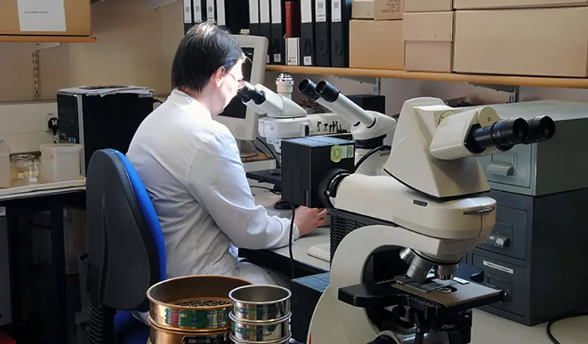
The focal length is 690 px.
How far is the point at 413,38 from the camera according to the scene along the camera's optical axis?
1985 millimetres

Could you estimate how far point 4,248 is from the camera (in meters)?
3.22

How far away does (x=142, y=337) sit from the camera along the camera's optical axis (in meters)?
1.84

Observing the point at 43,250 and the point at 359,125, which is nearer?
the point at 359,125

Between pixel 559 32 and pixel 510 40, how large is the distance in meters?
0.14

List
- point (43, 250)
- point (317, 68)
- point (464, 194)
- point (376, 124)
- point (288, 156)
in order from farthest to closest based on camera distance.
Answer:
point (43, 250), point (317, 68), point (376, 124), point (288, 156), point (464, 194)

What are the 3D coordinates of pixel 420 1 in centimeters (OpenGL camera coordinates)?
(36, 48, -193)

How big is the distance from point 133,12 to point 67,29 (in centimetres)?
50

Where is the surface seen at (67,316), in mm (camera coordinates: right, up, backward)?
(-944, -601, -2859)

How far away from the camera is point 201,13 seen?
2863 mm

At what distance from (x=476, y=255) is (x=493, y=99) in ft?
2.57

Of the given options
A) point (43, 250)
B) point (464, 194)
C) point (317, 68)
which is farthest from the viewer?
point (43, 250)

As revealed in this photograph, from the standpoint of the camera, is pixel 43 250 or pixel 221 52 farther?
pixel 43 250

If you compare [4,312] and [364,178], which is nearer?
[364,178]

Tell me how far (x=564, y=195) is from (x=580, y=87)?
10.5 inches

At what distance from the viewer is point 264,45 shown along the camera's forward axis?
8.36ft

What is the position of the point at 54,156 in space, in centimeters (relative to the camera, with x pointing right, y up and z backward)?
(-94, 6, -269)

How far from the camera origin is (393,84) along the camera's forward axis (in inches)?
101

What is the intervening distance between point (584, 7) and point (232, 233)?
3.45ft

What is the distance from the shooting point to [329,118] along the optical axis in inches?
88.1

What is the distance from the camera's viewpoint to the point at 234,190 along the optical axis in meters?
1.87

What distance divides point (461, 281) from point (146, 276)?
89 centimetres

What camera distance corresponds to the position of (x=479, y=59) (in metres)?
1.81
